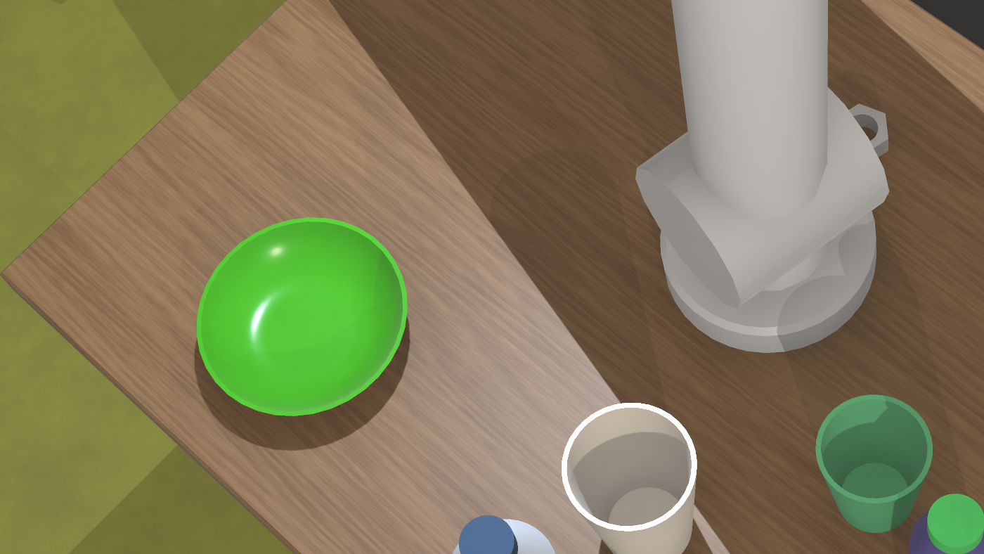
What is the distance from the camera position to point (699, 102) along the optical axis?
116.3cm

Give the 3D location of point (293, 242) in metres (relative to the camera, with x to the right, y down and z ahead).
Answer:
(-0.131, -0.023, 1.451)

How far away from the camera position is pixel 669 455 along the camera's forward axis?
51.32 inches

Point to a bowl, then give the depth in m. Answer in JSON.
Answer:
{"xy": [301, 316], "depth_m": 1.445}

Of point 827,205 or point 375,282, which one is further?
point 375,282

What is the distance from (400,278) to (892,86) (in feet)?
1.139

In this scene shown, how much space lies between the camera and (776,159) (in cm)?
120.1

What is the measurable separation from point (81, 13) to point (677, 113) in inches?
45.69

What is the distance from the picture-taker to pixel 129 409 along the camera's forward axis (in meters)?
2.240

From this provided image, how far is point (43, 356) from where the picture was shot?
2.282 meters

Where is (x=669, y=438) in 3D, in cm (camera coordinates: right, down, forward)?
(10.3, 9.4, 128.2)

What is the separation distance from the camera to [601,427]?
1280 millimetres

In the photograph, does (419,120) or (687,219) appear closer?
(687,219)

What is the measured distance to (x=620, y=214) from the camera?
4.733 ft

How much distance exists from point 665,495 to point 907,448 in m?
0.152

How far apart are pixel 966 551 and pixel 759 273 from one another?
206mm

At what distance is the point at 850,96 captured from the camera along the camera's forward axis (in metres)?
1.451
